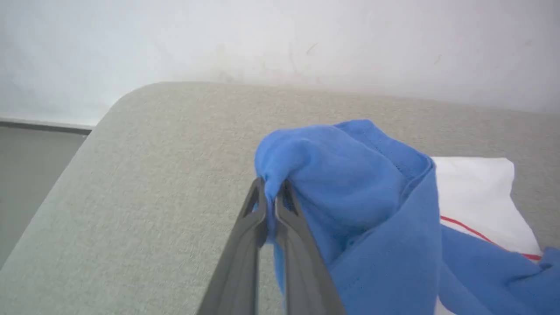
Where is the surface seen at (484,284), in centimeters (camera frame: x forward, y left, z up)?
(17.9, -18.1, -11.5)

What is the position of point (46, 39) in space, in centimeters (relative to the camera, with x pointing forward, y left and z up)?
(53.3, 61.6, 30.3)

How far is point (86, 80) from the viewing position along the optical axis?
2.079 feet

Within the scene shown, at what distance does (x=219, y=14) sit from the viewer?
1.317ft

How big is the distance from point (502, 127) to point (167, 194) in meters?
0.467

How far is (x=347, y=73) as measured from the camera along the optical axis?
44.4cm

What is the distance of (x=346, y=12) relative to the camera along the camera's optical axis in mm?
353

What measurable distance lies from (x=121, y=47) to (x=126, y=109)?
0.917ft

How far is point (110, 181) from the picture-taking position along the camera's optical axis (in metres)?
0.261

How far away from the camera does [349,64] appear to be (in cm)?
42.8

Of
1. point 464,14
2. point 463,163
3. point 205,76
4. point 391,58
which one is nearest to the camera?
point 463,163

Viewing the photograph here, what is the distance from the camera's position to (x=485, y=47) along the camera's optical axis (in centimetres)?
34.4

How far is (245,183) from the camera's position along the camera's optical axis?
24.4 centimetres

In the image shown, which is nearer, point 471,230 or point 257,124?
point 471,230

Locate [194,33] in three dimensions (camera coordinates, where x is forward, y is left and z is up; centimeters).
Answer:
(44.5, 17.4, 24.9)

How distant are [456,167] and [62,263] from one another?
44.0 cm

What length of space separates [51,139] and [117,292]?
94.3 centimetres

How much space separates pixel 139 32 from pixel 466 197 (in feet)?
2.122

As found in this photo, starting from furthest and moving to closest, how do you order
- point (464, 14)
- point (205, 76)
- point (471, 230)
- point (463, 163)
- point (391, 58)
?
point (205, 76) → point (391, 58) → point (464, 14) → point (463, 163) → point (471, 230)

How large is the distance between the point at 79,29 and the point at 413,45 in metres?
0.728

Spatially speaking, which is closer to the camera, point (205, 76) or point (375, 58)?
point (375, 58)

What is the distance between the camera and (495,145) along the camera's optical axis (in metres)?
0.277

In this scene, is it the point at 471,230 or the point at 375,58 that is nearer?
the point at 471,230
